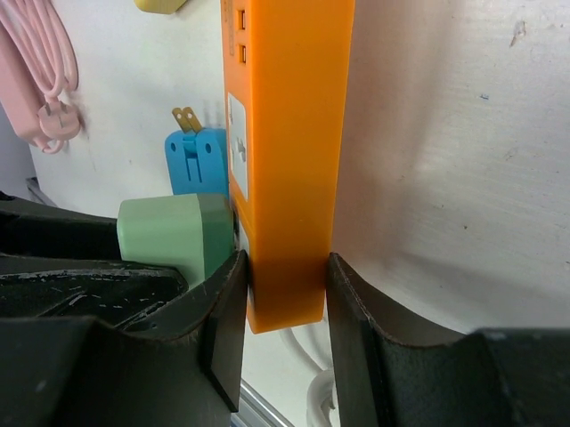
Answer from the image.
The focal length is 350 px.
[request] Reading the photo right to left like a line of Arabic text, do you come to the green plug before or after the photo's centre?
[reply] after
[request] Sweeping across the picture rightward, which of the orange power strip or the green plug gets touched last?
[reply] the orange power strip
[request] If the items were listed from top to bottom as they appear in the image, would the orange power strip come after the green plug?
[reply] no
